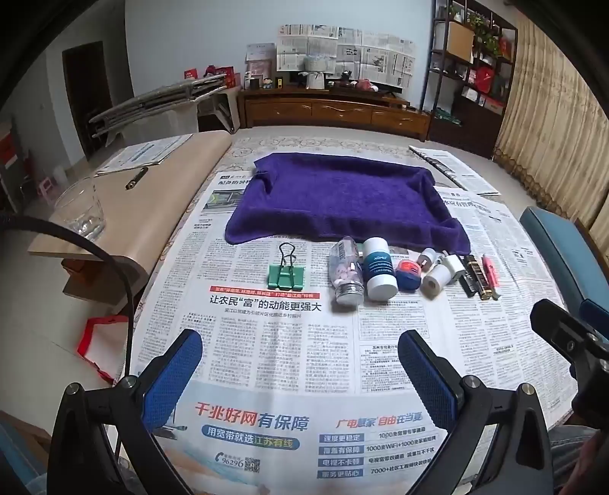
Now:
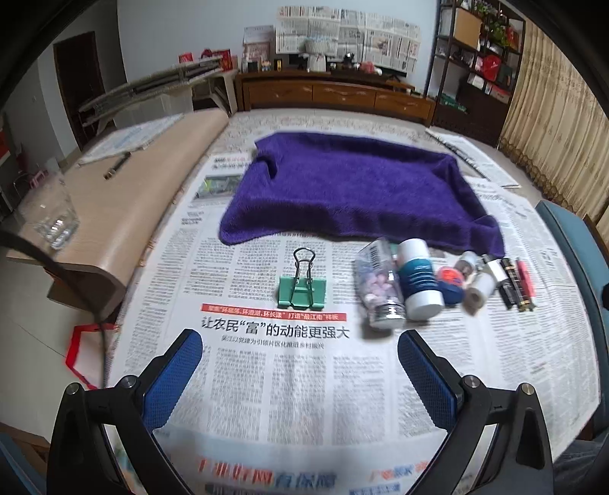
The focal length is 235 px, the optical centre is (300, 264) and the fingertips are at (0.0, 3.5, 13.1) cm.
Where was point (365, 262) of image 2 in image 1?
[335, 256]
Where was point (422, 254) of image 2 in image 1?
[381, 248]
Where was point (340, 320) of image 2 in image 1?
[314, 298]
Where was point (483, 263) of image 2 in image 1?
[443, 257]
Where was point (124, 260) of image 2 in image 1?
[148, 253]
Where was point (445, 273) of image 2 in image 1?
[404, 265]
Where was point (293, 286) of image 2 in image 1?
[279, 272]
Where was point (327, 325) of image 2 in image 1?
[304, 301]
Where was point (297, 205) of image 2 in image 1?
[286, 214]
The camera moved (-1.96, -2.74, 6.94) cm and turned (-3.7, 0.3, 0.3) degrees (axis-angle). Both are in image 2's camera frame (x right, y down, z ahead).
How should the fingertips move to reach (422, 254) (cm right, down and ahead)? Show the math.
Match in image 1: (381, 248)
Lens distortion: too large to triangulate
Depth by eye ~ 20.3 cm
Right of the camera ~ 11.7 cm
Down from the camera ~ -1.0 cm
From the fingertips = (right, down, depth) - fingertips = (11.7, -1.0, 20.3) - (0.0, 3.5, 13.1) = (11.7, -4.5, 7.2) cm
If I closed now, would that point be between the fingertips? no
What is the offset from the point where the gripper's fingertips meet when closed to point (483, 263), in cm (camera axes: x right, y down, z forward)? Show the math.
Match in image 1: (443, 257)
Lens distortion: too large to triangulate
Depth by eye ~ 23.0 cm
Right of the camera ~ 23.1 cm
Down from the camera ~ -0.2 cm
From the fingertips = (right, down, depth) - fingertips = (23.1, -0.2, 23.0) - (0.0, 3.5, 13.1) = (23.1, -3.7, 9.9) cm
If I closed now, would that point be between the fingertips? no
